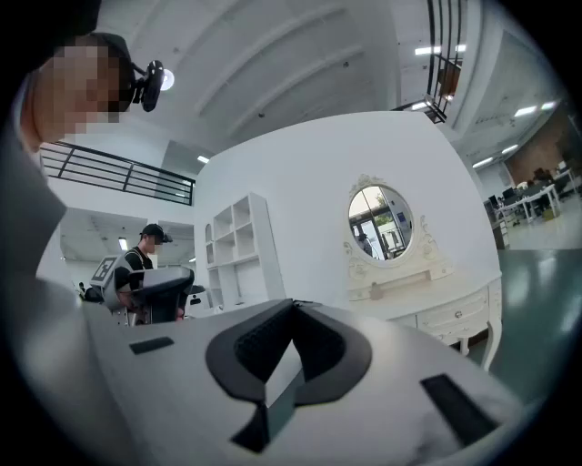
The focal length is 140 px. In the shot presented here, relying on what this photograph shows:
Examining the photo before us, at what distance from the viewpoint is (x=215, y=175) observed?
2.350 meters

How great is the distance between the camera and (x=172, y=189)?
104.09 inches

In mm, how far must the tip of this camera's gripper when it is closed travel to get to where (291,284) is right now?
1246

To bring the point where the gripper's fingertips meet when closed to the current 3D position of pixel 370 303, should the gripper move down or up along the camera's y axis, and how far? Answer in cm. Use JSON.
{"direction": "down", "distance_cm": 42.1}

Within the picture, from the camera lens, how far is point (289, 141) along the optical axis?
1.470 meters

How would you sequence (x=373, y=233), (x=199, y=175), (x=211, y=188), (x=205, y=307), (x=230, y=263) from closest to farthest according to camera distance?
(x=373, y=233), (x=230, y=263), (x=205, y=307), (x=211, y=188), (x=199, y=175)

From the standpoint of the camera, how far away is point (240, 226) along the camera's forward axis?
1348mm

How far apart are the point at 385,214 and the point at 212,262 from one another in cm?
189.0

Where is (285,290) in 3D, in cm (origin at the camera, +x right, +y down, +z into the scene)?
(-4.9, 59.3, 128.5)

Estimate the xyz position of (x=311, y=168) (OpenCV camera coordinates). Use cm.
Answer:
(20.1, -60.8, 127.8)

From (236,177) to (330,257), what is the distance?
1.739m

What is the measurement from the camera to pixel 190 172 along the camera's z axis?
4.284 m

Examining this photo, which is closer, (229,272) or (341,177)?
(341,177)

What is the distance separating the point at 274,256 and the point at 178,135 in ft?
17.214

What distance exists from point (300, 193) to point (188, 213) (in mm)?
2804

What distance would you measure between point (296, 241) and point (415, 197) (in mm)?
1041

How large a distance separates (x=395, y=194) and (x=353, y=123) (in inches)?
32.69

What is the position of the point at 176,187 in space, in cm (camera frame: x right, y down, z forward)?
(-285.0, -106.4, 277.2)

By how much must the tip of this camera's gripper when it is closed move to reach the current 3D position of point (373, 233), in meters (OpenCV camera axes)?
(0.619, -0.031, 0.827)

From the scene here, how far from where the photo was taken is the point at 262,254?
1.203 metres

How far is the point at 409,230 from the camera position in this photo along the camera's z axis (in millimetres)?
800

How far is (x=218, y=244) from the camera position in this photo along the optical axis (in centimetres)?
157.1

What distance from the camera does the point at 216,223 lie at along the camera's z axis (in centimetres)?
163.8

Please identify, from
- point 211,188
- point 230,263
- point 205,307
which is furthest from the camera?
point 211,188

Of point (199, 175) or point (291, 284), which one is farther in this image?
point (199, 175)

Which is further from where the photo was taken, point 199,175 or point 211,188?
point 199,175

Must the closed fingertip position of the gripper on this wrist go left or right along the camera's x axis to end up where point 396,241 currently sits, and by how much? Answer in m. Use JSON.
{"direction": "right", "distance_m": 0.767}
